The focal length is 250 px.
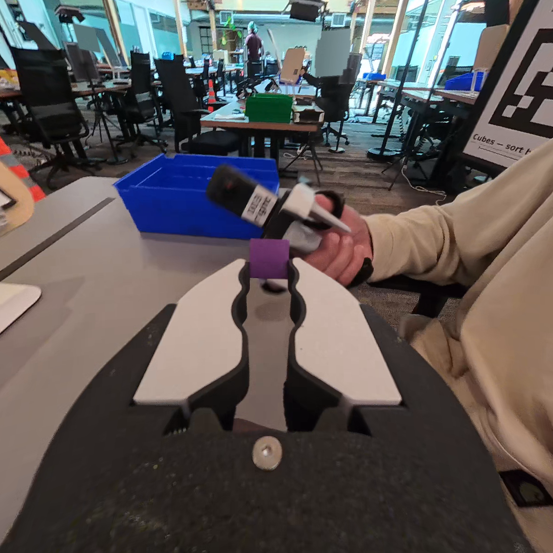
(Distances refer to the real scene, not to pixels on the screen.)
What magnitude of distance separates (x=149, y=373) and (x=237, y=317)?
0.035 metres

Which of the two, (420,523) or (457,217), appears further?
(457,217)

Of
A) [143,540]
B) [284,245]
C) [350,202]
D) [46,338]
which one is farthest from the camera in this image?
[350,202]

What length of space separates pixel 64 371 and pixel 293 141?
6.320 feet

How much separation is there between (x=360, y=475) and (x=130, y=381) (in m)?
0.059

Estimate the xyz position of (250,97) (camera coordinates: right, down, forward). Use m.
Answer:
(-0.163, -1.079, 1.514)

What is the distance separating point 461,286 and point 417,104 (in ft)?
10.698

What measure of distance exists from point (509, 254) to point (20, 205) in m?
0.665

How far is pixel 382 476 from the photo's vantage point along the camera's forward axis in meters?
0.046

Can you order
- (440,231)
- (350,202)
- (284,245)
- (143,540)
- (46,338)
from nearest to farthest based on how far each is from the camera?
(143,540)
(284,245)
(46,338)
(440,231)
(350,202)

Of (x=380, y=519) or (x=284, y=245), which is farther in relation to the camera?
(x=284, y=245)

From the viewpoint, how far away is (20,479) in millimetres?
208

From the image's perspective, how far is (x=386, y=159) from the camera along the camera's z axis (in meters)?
3.522

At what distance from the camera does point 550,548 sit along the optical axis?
0.842 feet

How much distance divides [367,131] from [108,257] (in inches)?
222.39

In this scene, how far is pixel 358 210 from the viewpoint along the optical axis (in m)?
2.304

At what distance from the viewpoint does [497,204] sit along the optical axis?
37.4cm

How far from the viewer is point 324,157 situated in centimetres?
351.9

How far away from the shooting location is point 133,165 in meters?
3.033

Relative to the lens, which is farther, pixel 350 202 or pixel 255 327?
pixel 350 202

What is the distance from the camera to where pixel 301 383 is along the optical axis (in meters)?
0.070

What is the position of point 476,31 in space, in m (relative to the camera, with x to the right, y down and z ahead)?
(3.625, -4.452, 4.669)

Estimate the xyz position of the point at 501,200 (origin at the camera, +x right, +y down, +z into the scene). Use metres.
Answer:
(0.325, -0.109, 0.370)
